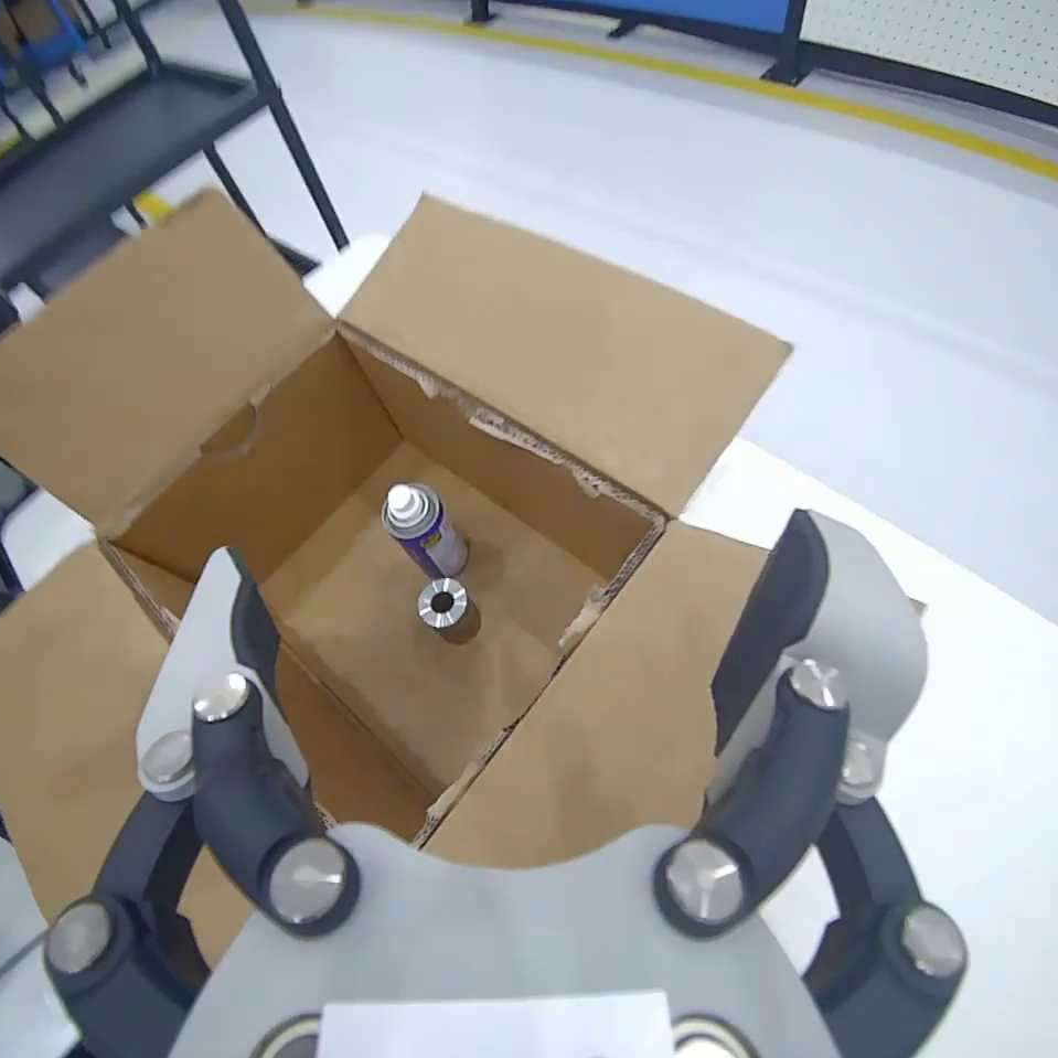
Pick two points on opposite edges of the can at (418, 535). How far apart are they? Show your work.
Real size ≈ 4.0 cm
Opposite edges: (403, 549), (445, 512)
Apparent size = sqrt((445 - 403)^2 + (549 - 512)^2) = 56 px
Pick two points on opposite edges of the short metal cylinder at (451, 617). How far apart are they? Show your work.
Real size ≈ 5.3 cm
Opposite edges: (430, 583), (466, 641)
Apparent size = sqrt((466 - 430)^2 + (641 - 583)^2) = 68 px
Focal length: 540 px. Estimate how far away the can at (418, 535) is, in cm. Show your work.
Distance from the camera = focal length * real size / apparent size = 540 * 4.0 / 56 = 38.6 cm
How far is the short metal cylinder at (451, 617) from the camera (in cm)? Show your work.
Distance from the camera = focal length * real size / apparent size = 540 * 5.3 / 68 = 42.1 cm
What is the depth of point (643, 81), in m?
1.959
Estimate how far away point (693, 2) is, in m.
1.856
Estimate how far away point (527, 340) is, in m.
0.350
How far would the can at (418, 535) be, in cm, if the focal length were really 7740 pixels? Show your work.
Distance from the camera = focal length * real size / apparent size = 7740 * 4.0 / 56 = 552.9 cm
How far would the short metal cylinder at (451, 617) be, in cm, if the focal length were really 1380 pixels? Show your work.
Distance from the camera = focal length * real size / apparent size = 1380 * 5.3 / 68 = 107.6 cm
